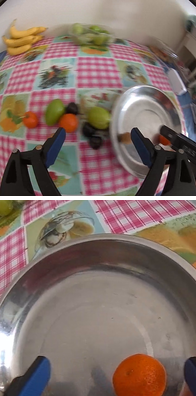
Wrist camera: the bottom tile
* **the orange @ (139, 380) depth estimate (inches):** 4.3
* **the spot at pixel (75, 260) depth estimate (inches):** 7.6
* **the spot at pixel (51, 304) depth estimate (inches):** 7.8
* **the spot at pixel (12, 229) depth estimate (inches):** 11.6
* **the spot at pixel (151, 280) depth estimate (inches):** 6.6
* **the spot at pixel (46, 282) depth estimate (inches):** 7.9
